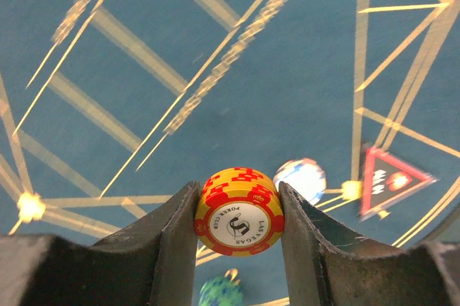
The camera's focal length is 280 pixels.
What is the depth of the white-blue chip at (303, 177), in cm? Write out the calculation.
Real span ≈ 4.2 cm
Edges: (280, 167), (326, 188)
Span in the image = sqrt((326 - 280)^2 + (188 - 167)^2) = 51 px
Distance = focal length * real span / span in the image = 280 * 4.2 / 51 = 23.1 cm
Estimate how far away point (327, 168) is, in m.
0.239
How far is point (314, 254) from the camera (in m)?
0.075
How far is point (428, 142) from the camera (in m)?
0.230
